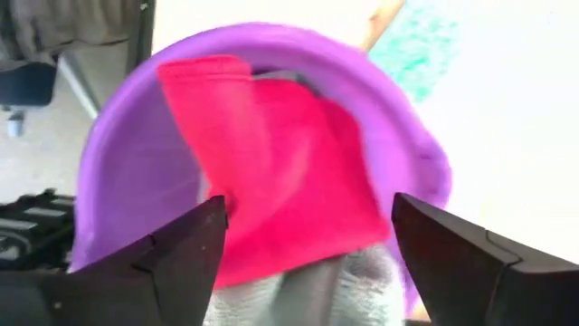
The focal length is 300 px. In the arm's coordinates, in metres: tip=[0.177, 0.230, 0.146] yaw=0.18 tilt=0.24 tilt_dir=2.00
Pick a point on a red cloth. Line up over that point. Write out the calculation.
Red cloth: at (281, 172)
Spot straight below the gripper: (314, 193)
Gap right in the image ≈ -0.014 m
Gap up in the image ≈ 0.011 m
Image right, in the arm's axes = (cos(yaw), sin(yaw)) = (cos(0.18), sin(0.18)) = (0.984, 0.179)
Image up, in the arm's axes = (-sin(yaw), cos(yaw)) = (-0.179, 0.984)
Move = gap right × image right + gap up × image up = -0.014 × (0.984, 0.179) + 0.011 × (-0.179, 0.984) = (-0.016, 0.008) m
Goal = tip + move = (0.177, 0.230) + (-0.016, 0.008) = (0.161, 0.238) m
Distance to move = √((-0.016)² + 0.008²) = 0.018 m
Lined up before moving (within 0.02 m)? 0.018 < 0.02, so yes
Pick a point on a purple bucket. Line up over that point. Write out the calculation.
Purple bucket: at (127, 163)
Spot straight below the gripper: (314, 193)
Gap right in the image ≈ -0.094 m
Gap up in the image ≈ 0.012 m
Image right, in the arm's axes = (cos(yaw), sin(yaw)) = (cos(0.18), sin(0.18)) = (0.984, 0.179)
Image up, in the arm's axes = (-sin(yaw), cos(yaw)) = (-0.179, 0.984)
Move = gap right × image right + gap up × image up = -0.094 × (0.984, 0.179) + 0.012 × (-0.179, 0.984) = (-0.095, -0.005) m
Goal = tip + move = (0.177, 0.230) + (-0.095, -0.005) = (0.082, 0.225) m
Distance to move = √((-0.095)² + (-0.005)²) = 0.095 m
Lined up before moving (within 0.02 m)? 0.095 ≥ 0.02, so no
